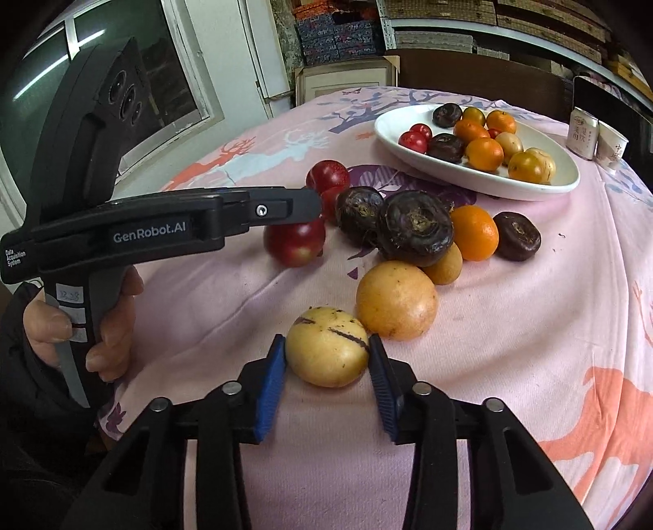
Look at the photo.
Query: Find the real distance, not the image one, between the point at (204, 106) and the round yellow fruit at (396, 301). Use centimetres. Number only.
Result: 147.2
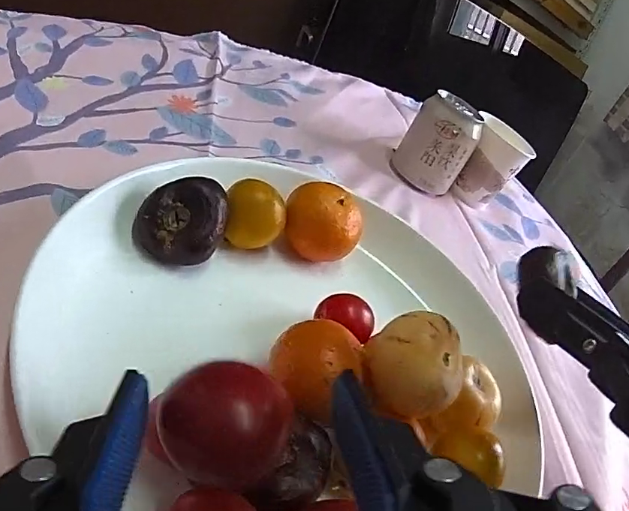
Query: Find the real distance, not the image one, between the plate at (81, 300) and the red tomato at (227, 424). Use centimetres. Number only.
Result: 9.5
